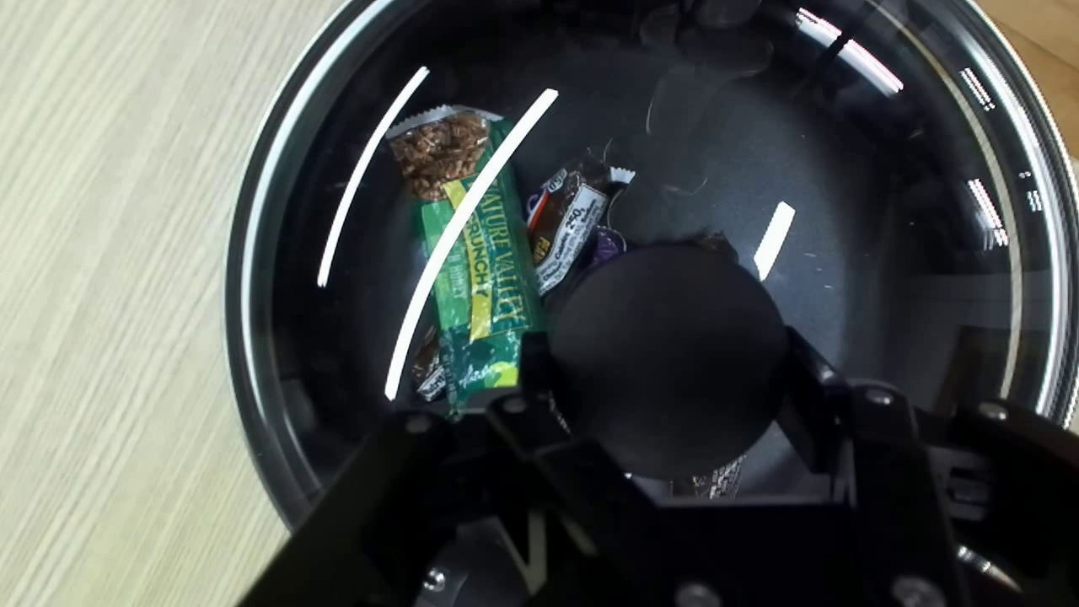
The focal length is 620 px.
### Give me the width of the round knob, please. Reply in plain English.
The width across the round knob works out to 5.4 cm.

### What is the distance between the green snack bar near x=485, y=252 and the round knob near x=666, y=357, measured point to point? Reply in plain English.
From the green snack bar to the round knob it is 10.5 cm.

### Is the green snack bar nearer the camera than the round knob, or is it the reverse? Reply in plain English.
Between the green snack bar and the round knob, the lens is nearest to the round knob.

